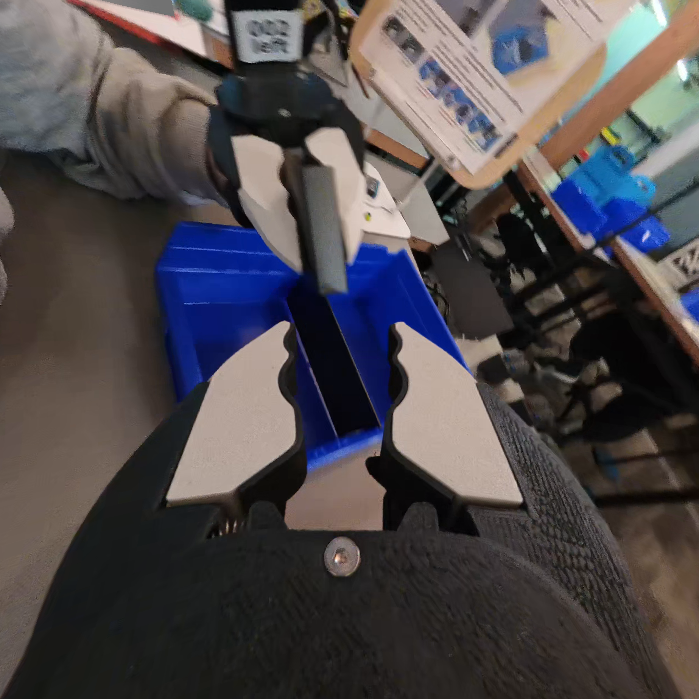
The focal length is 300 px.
Prompt: Give me the range from the camera to the blue plastic bin near (225, 296).
A) 9.4 centimetres
B) 17.7 centimetres
C) 33.5 centimetres
Response: C

Prompt: Give me the range from the camera to the point at (313, 120).
A) 19.0 centimetres
B) 13.1 centimetres
C) 27.5 centimetres
Response: A

Prompt: Give me the range from the camera to the point at (434, 388).
A) 4.4 centimetres
B) 9.1 centimetres
Response: B

